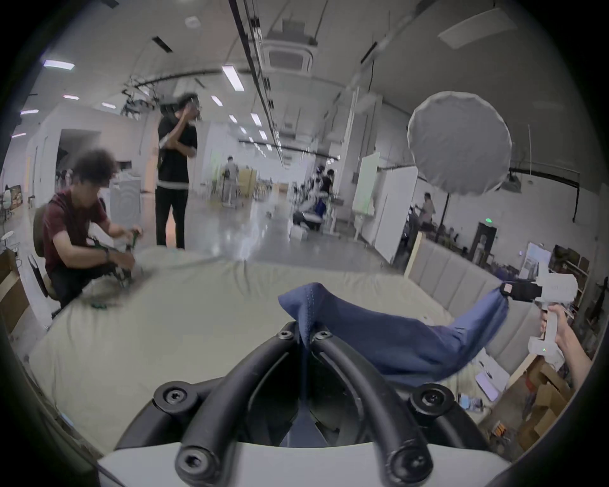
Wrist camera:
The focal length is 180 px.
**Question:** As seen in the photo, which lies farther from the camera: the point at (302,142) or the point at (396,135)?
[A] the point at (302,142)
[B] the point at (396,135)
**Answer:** [A] the point at (302,142)

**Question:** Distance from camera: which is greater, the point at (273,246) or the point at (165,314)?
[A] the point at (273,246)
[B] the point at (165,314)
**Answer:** [A] the point at (273,246)

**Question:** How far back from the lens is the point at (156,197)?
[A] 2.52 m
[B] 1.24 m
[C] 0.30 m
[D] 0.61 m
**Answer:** [B] 1.24 m

